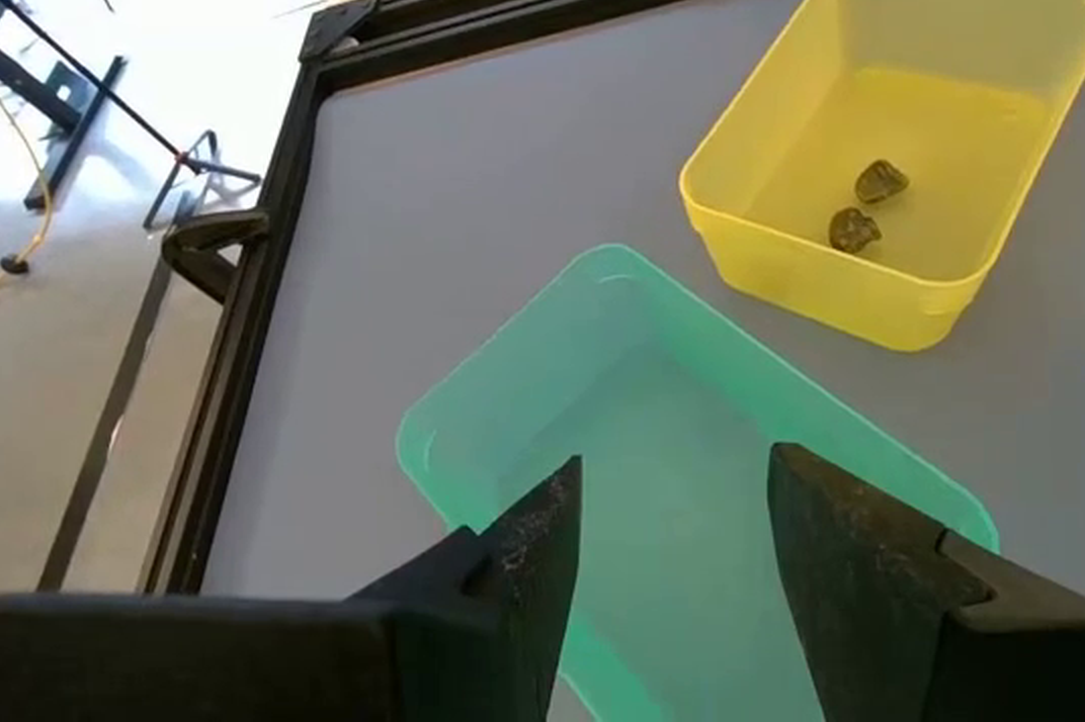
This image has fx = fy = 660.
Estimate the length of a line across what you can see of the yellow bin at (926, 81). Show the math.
Physical span ≈ 13.8 cm
Edge pixels: (764, 58), (1026, 189)
Apparent span = √((1026 - 764)² + (189 - 58)²) = 293 px
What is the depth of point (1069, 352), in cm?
26.7
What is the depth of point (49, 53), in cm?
238.8
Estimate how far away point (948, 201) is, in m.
0.313
